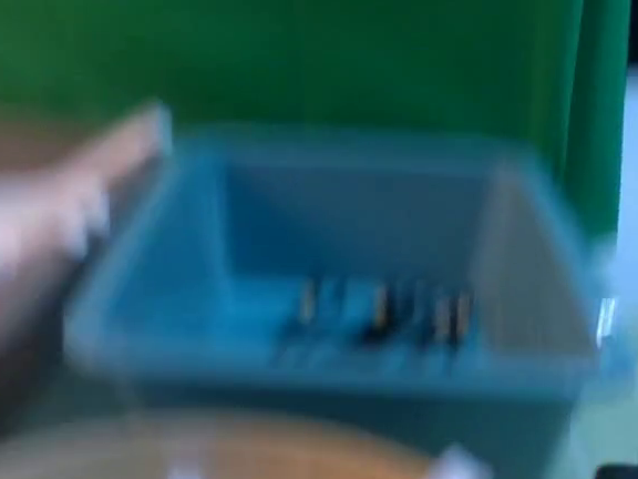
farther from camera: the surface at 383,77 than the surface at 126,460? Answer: Yes.
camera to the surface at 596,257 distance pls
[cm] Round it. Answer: 63 centimetres.
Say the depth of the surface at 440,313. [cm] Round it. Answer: 56 centimetres.
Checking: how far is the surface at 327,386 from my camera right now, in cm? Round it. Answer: 37 centimetres.
